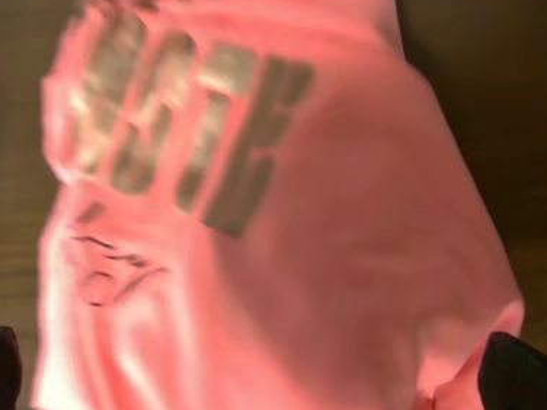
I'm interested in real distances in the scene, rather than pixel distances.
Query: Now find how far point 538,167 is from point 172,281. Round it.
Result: approximately 5 in
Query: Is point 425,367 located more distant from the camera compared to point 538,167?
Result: no
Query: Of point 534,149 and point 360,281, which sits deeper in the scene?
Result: point 534,149
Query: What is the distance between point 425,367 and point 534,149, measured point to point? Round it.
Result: approximately 4 in
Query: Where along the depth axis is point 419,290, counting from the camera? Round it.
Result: approximately 6 in
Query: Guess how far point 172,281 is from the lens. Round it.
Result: approximately 6 in
